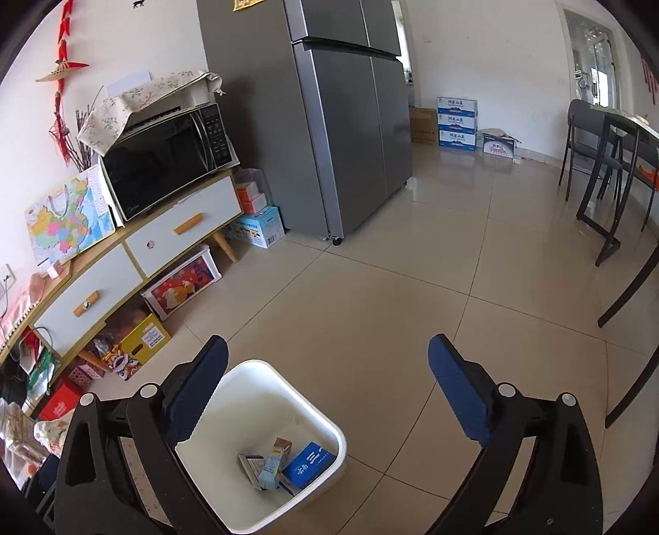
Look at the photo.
Give me the depth of the surface at [431, 90]. Tell me briefly.
Answer: The surface at [431, 90] sits about 212.6 centimetres away.
depth of the surface at [503, 124]
Tell me briefly.
Answer: Looks like 186.1 centimetres.
Camera distance of the surface at [148, 152]? Tell me briefly.
Answer: It's about 57.9 centimetres away.
What's the depth to the surface at [161, 354]? Tell me briefly.
Answer: The camera is 72.2 centimetres from the surface at [161, 354].
Please tell me the depth of the surface at [268, 240] as seen from the camera. Tell me briefly.
Answer: 113.5 centimetres from the camera.
Where along the depth axis is the surface at [503, 432], counting from the camera? Tell me briefly.
Answer: It's 4.6 centimetres away.
Report the depth value at the surface at [275, 326]. Tell me briefly.
Answer: That's 77.5 centimetres.
